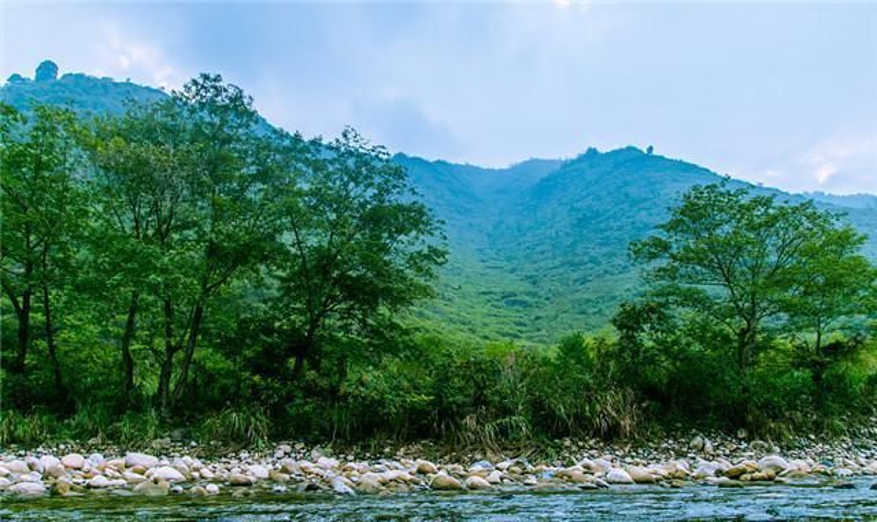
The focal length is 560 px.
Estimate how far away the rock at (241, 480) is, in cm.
794.9
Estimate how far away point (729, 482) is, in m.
8.23
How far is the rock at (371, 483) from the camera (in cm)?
768.8
